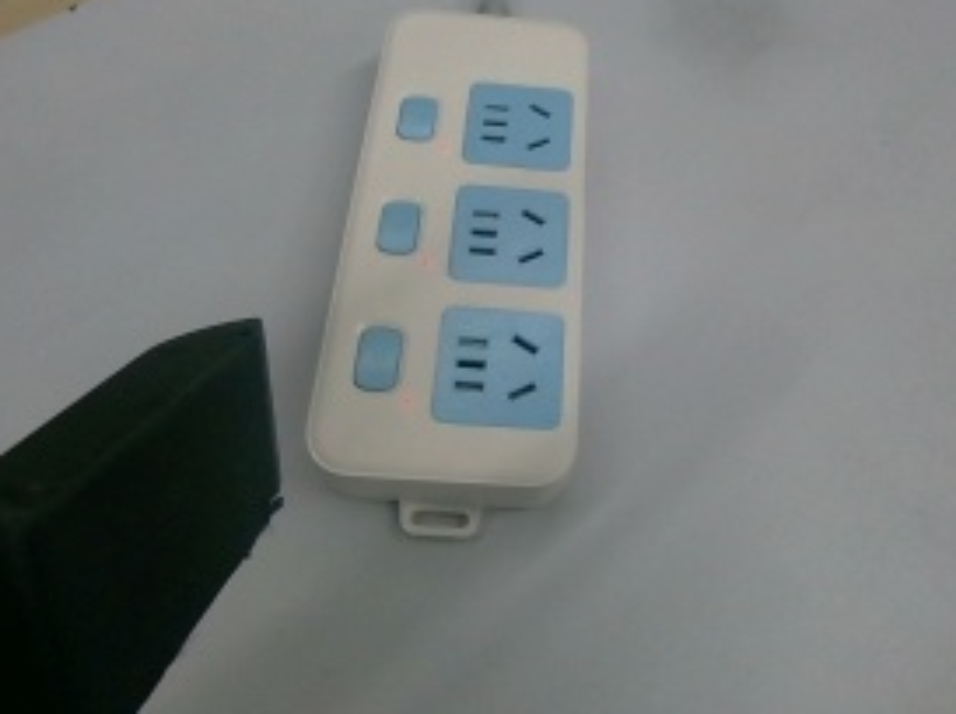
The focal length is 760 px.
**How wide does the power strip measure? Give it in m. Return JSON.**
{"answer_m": 0.069}

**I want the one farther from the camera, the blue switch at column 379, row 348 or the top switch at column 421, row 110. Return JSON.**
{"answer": "top switch"}

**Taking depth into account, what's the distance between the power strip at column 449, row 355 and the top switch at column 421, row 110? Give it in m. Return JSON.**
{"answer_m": 0.086}

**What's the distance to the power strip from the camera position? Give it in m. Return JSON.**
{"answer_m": 0.207}

